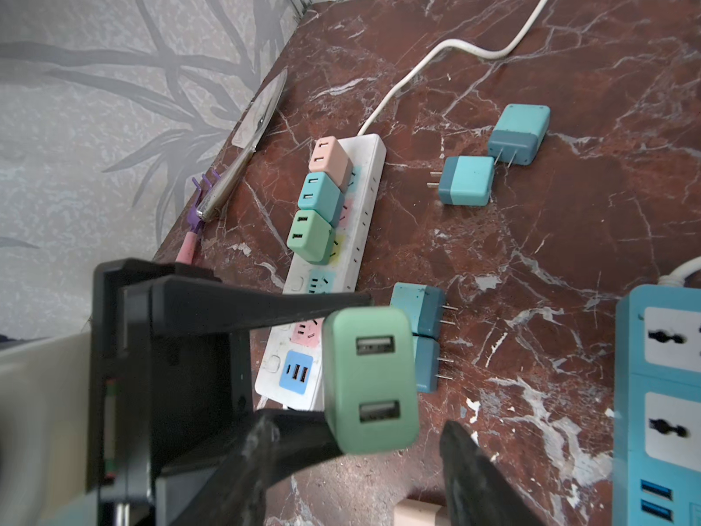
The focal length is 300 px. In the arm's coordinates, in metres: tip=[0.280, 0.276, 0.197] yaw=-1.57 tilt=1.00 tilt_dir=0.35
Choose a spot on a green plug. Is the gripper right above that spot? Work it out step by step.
Green plug: at (367, 336)
Going straight down, the gripper lands at: (354, 434)
Gap right in the picture ≈ 0.011 m
Gap up in the picture ≈ 0.025 m
Picture right, in the arm's axes = (cos(yaw), sin(yaw)) = (cos(-1.57), sin(-1.57)) = (0.001, -1.000)
Picture up, in the arm's axes = (-sin(yaw), cos(yaw)) = (1.000, 0.001)
Move = gap right · picture right + gap up · picture up = 0.011 · (0.001, -1.000) + 0.025 · (1.000, 0.001) = (0.025, -0.011) m
Target = tip + move = (0.280, 0.276) + (0.025, -0.011) = (0.305, 0.265) m
Distance to move = √(0.025² + (-0.011)²) = 0.027 m
Lined up (within 0.02 m)? 0.027 ≥ 0.02, so no
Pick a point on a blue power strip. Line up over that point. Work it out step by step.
Blue power strip: at (683, 426)
Going straight down, the gripper lands at: (354, 434)
Gap right in the picture ≈ 0.128 m
Gap up in the picture ≈ 0.002 m
Picture right, in the arm's axes = (cos(yaw), sin(yaw)) = (cos(-1.57), sin(-1.57)) = (0.001, -1.000)
Picture up, in the arm's axes = (-sin(yaw), cos(yaw)) = (1.000, 0.001)
Move = gap right · picture right + gap up · picture up = 0.128 · (0.001, -1.000) + 0.002 · (1.000, 0.001) = (0.002, -0.128) m
Target = tip + move = (0.280, 0.276) + (0.002, -0.128) = (0.282, 0.148) m
Distance to move = √(0.002² + (-0.128)²) = 0.128 m
Already lined up (within 0.02 m)? 0.128 ≥ 0.02, so no
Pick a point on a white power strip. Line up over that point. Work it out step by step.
White power strip: at (335, 276)
Going straight down, the gripper lands at: (354, 434)
Gap right in the picture ≈ -0.105 m
Gap up in the picture ≈ 0.131 m
Picture right, in the arm's axes = (cos(yaw), sin(yaw)) = (cos(-1.57), sin(-1.57)) = (0.001, -1.000)
Picture up, in the arm's axes = (-sin(yaw), cos(yaw)) = (1.000, 0.001)
Move = gap right · picture right + gap up · picture up = -0.105 · (0.001, -1.000) + 0.131 · (1.000, 0.001) = (0.131, 0.105) m
Target = tip + move = (0.280, 0.276) + (0.131, 0.105) = (0.411, 0.381) m
Distance to move = √(0.131² + 0.105²) = 0.168 m
Already lined up (within 0.02 m)? 0.168 ≥ 0.02, so no
